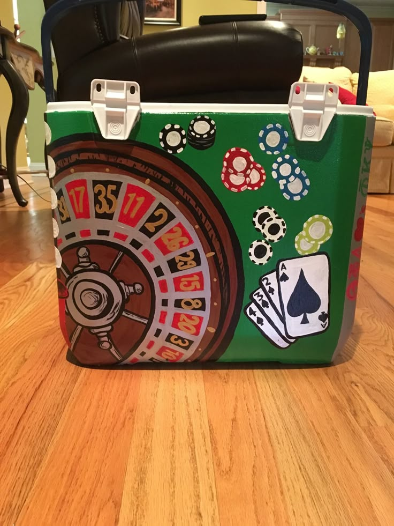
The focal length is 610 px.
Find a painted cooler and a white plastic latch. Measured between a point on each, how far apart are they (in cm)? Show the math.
Painted cooler: at (206, 227), depth ≈ 77.7 cm
White plastic latch: at (115, 106), depth ≈ 73.5 cm
Gap across the image ≈ 17.8 cm
Depth gap = 77.7 - 73.5 = 4.2 cm
Total distance = √(gap across the image² + depth gap²) = √(17.8² + 4.2²) = 18.3 cm
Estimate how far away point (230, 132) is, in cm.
75.1
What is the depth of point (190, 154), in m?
0.753
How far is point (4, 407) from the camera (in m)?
0.746
